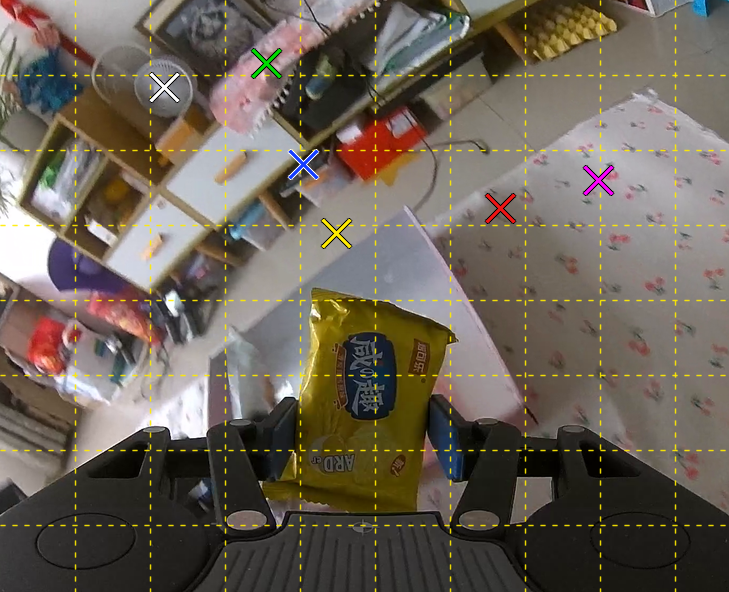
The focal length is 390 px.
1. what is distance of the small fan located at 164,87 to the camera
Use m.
0.878 metres
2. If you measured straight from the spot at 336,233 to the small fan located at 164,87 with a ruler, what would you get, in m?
0.650 metres
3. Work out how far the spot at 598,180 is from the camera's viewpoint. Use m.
0.263 metres
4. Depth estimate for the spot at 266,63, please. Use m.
0.820 metres
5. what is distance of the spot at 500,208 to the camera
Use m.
0.312 metres
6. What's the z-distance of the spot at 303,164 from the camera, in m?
1.052 metres
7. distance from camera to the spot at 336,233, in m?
1.046 metres
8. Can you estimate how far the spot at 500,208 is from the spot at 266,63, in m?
0.788 metres
